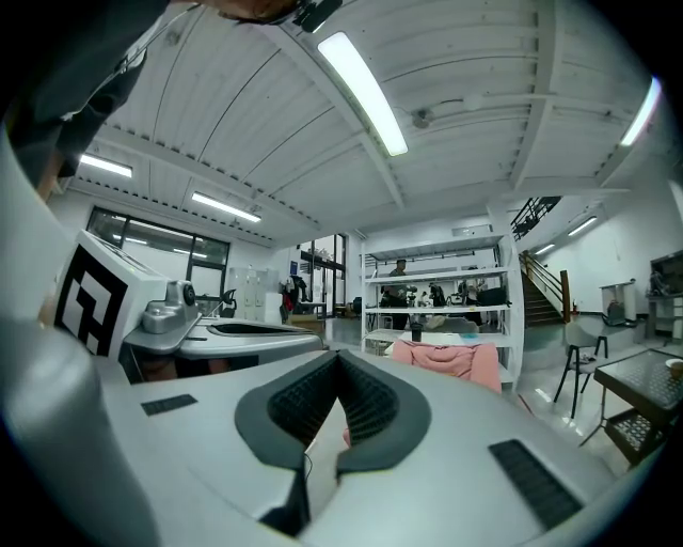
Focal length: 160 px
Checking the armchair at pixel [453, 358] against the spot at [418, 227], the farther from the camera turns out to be the spot at [418, 227].
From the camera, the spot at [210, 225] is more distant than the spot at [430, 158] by 5.1 ft.
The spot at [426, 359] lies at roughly 2.9 ft from the camera.
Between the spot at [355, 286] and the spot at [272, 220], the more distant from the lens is the spot at [355, 286].
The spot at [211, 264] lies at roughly 11.7 ft from the camera.
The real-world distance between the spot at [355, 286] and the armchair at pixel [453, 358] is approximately 20.5 ft.
